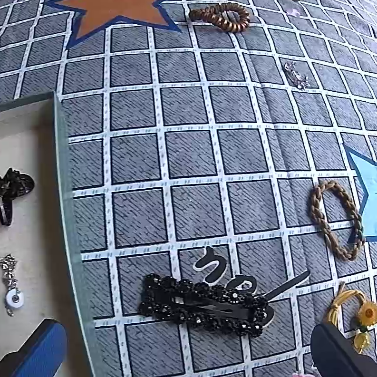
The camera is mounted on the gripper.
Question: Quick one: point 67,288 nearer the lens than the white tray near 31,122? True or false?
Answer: True.

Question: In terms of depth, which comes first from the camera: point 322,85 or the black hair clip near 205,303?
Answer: The black hair clip near 205,303.

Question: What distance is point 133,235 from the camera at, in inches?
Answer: Around 7 in.

